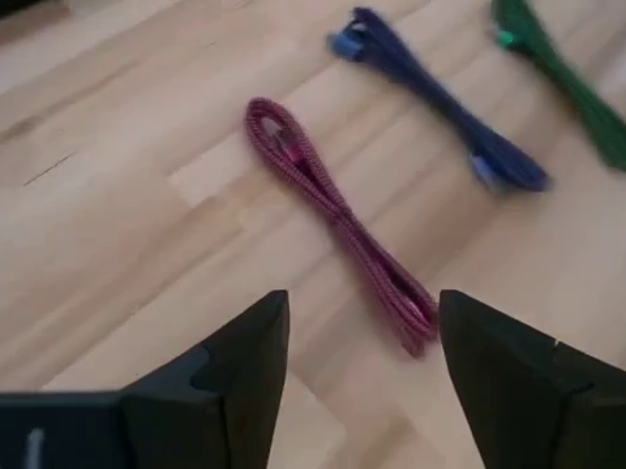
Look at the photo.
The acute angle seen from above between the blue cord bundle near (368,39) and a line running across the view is 41°.
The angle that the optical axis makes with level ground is 69°.
